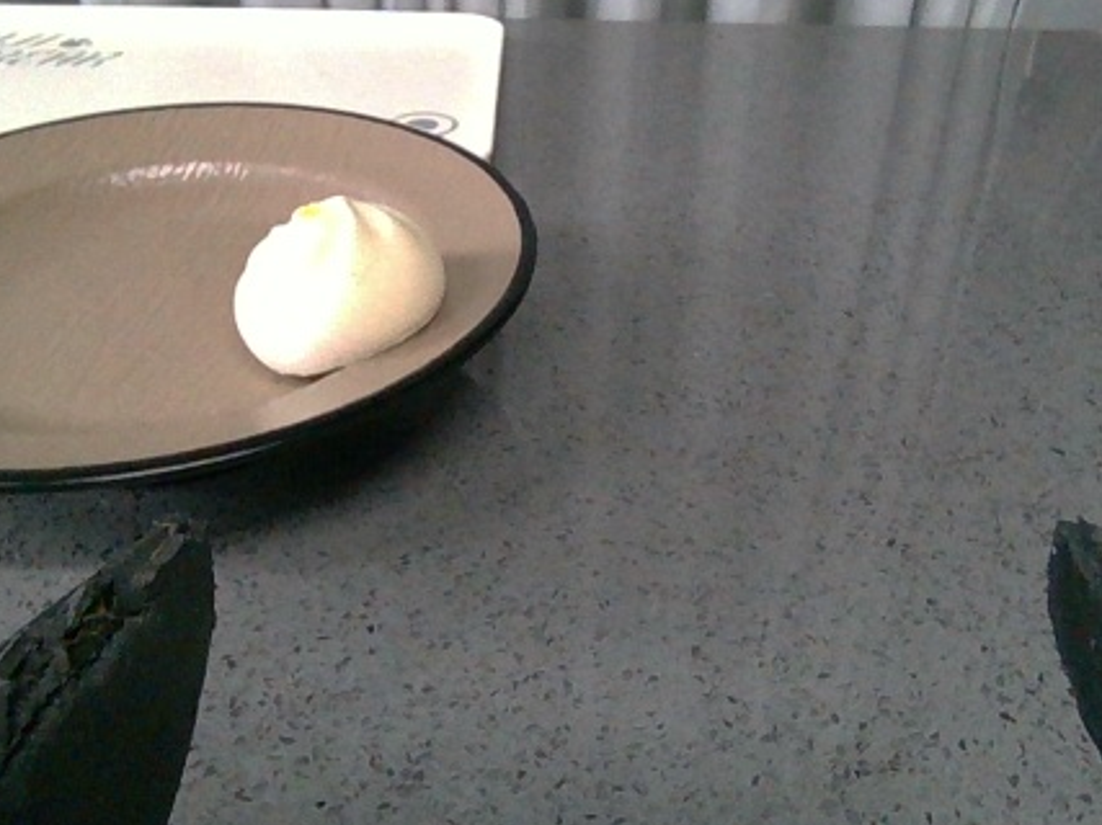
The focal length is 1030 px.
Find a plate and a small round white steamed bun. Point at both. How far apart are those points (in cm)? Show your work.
Plate: at (6, 313), depth ≈ 31.6 cm
Small round white steamed bun: at (347, 279), depth ≈ 25.8 cm
Gap in the image plane ≈ 11.6 cm
Depth gap = 31.6 − 25.8 = 5.8 cm
Total distance = √(gap in the image plane² + depth gap²) = √(11.6² + 5.8²) = 13.0 cm
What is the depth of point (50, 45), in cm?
62.1
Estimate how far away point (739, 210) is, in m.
0.45
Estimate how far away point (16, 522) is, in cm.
26.6
